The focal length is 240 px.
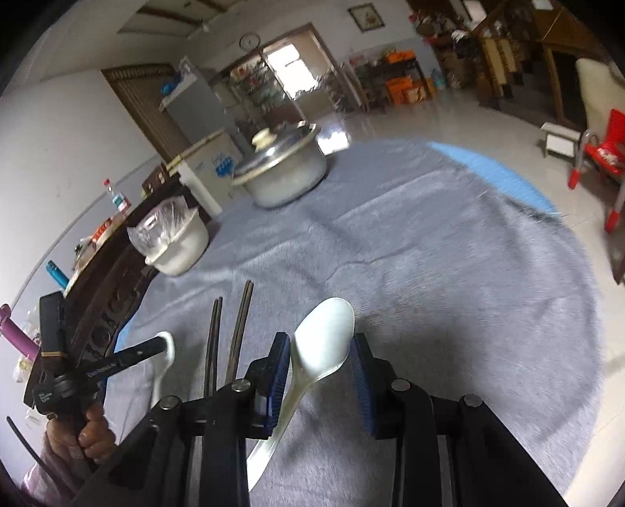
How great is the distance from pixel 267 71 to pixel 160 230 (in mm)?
4519

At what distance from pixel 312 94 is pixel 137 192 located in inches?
148.63

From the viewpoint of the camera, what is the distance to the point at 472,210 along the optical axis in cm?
23.0

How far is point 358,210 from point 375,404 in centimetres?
29.4

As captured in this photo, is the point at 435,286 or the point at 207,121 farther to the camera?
the point at 207,121

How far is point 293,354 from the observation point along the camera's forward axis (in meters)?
0.116

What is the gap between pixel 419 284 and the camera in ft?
0.666

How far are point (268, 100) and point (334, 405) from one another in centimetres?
480.5

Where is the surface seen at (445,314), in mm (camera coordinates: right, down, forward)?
(106, 47, 169)

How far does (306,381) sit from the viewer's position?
0.109 meters

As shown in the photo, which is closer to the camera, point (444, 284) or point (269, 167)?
point (444, 284)

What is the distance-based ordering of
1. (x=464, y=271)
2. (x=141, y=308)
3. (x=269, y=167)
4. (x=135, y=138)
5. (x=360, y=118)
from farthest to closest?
1. (x=360, y=118)
2. (x=135, y=138)
3. (x=141, y=308)
4. (x=269, y=167)
5. (x=464, y=271)

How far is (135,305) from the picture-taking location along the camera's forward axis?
1.843ft

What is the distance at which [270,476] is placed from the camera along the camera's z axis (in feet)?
0.426

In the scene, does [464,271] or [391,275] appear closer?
[464,271]

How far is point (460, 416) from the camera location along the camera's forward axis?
56 millimetres

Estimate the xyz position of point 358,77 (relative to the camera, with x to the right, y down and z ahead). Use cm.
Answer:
(73.5, -297.9, 326.9)

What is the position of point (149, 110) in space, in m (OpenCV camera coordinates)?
(-1.920, -1.752, 2.031)

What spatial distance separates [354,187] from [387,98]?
4.086 m

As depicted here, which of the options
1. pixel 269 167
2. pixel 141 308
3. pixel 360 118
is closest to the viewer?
pixel 269 167

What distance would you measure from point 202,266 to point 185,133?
2881 mm

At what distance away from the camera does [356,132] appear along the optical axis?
286.5 cm

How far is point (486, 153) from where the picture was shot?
4.319ft
